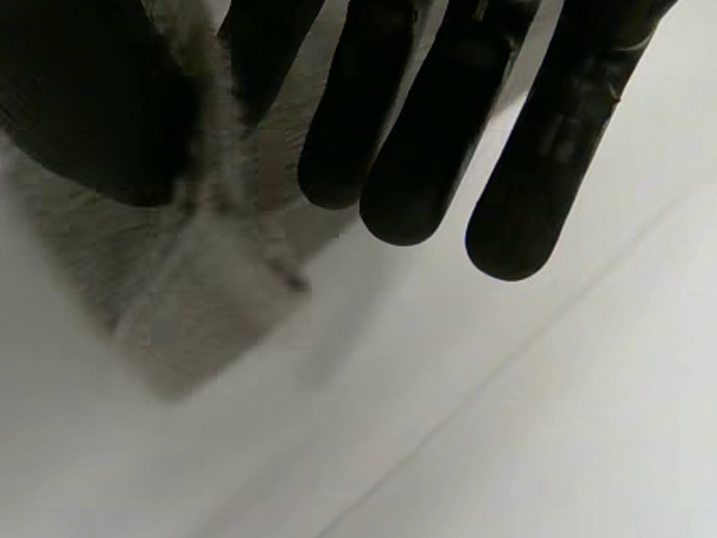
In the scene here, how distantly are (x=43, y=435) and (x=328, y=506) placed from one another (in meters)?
0.087

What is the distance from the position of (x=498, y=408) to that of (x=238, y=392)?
98 millimetres

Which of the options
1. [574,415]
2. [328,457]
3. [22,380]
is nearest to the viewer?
[22,380]

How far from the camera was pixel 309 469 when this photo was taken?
0.671 feet

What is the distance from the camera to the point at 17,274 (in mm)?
175

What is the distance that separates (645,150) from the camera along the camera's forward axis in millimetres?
315

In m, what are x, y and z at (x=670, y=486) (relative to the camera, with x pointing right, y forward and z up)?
(0.127, 0.282, -0.089)

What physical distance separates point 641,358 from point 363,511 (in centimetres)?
14.5

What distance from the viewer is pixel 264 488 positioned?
0.646 ft

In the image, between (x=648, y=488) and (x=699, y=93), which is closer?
(x=648, y=488)

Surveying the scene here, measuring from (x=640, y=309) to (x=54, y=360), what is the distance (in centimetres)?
23.4

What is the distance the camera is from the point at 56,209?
0.178 m

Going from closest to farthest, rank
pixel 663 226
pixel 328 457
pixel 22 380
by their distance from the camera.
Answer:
pixel 22 380 → pixel 328 457 → pixel 663 226

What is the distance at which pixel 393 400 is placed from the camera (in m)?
0.223

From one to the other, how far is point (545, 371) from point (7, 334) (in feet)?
0.615

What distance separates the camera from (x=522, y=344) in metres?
0.254

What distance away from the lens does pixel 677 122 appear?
0.334 m

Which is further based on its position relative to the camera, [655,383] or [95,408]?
[655,383]

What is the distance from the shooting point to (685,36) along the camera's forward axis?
352 millimetres

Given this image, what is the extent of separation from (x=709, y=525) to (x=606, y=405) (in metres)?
0.076

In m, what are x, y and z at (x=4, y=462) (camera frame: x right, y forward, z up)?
(-0.091, 0.165, -0.050)

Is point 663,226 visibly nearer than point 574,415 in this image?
No

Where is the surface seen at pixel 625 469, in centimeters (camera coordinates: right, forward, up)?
(10.4, 27.1, -7.9)
